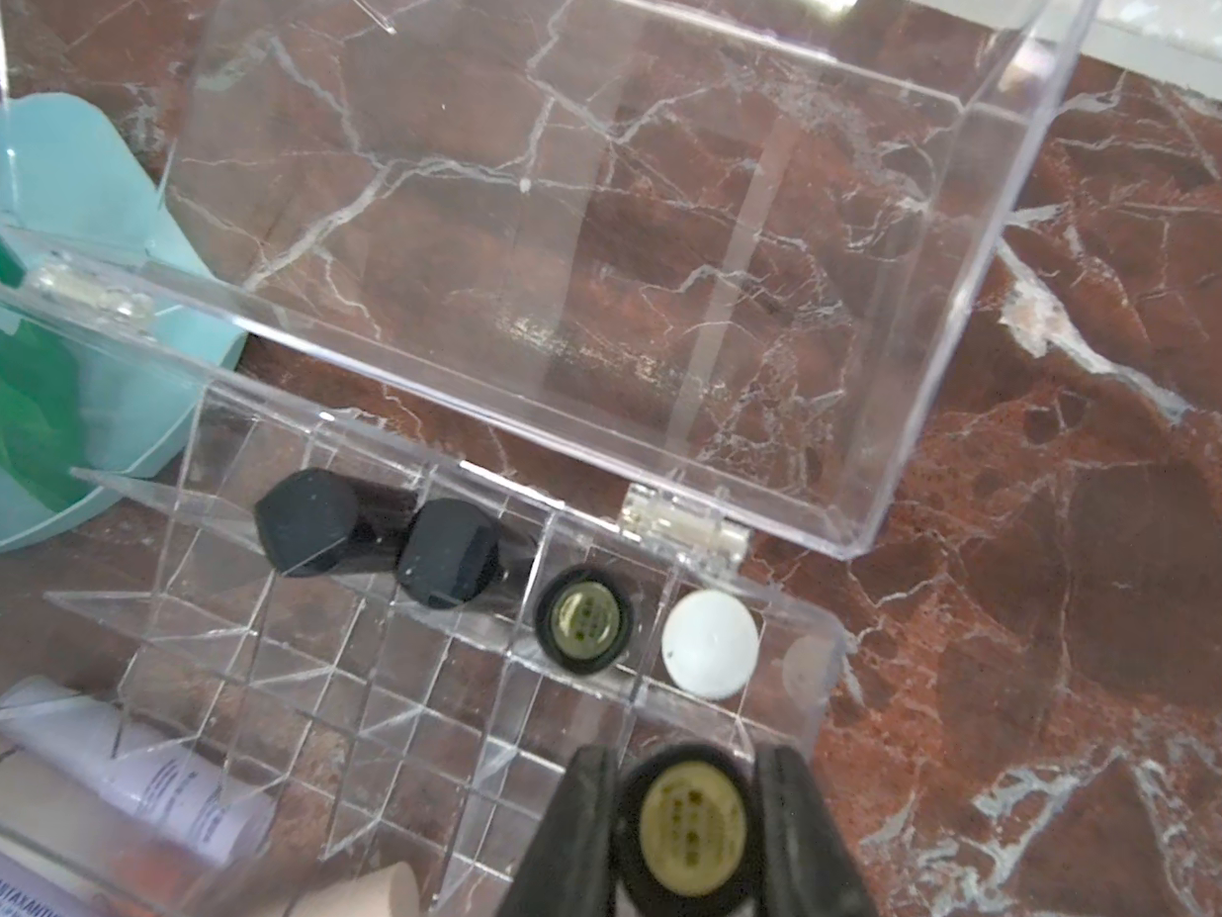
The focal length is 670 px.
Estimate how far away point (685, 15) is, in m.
0.256
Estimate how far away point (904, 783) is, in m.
0.189
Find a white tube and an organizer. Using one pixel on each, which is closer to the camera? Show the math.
White tube: pixel (126, 761), depth ≈ 17.9 cm
Organizer: pixel (580, 97), depth ≈ 24.8 cm
Compare the depths: 17.9 < 24.8
Answer: white tube
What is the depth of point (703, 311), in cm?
22.6
